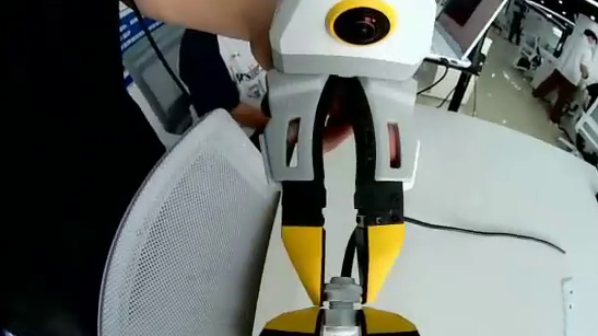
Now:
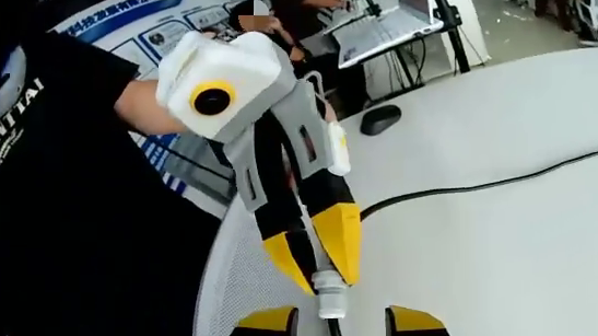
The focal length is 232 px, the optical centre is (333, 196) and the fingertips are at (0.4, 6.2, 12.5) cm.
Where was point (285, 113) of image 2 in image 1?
[383, 96]
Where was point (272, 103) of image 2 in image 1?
[377, 76]
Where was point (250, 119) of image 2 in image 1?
[336, 71]
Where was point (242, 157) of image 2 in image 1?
[293, 101]
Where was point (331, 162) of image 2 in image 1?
[409, 178]
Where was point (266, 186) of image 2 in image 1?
[314, 159]
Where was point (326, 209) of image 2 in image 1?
[387, 224]
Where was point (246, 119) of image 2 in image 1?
[338, 68]
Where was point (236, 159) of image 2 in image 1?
[282, 98]
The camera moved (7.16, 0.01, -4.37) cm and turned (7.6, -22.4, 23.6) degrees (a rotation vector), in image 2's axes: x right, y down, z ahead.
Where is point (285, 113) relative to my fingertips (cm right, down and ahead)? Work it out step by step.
Same point in image 1: (383, 96)
Lens distortion: small
With the camera's turn undone = (383, 96) rotated by (-7.6, 22.4, -23.6) degrees = (438, 88)
Disparity in x = 438 − 285 = 153 px
Pixels from centre = 438 − 333 = 105 px
Depth = (focal length × move right − pixels from centre × move ahead) / disparity = (232 × 7.16 − 105 × (-4.37)) / 153 = (1661.12 − (-458.85)) / 153 = 2119.97 / 153 = 13.9 cm
Right of the camera ≈ -3.0 cm
Down from the camera ≈ -5.3 cm
Offset = (right, down, depth) − fingertips = (-3.0, -5.3, 13.9) − (0.4, 6.2, 12.5) = (-3.4, -11.5, 1.4) cm
Between the fingers? no
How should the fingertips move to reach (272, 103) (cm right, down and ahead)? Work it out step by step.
Same point in image 1: (377, 76)
Lens distortion: noticeable, but triangulation still works here
With the camera's turn undone = (377, 76) rotated by (-7.6, 22.4, -23.6) degrees = (422, 74)
Disparity in x = 422 − 272 = 150 px
Pixels from centre = 422 − 333 = 89 px
Depth = (focal length × move right − pixels from centre × move ahead) / disparity = (232 × 7.16 − 89 × (-4.37)) / 150 = (1661.12 − (-388.93)) / 150 = 2050.05 / 150 = 13.7 cm
Right of the camera ≈ -3.9 cm
Down from the camera ≈ -6.0 cm
Offset = (right, down, depth) − fingertips = (-3.9, -6.0, 13.7) − (0.4, 6.2, 12.5) = (-4.3, -12.2, 1.2) cm
Between the fingers? no
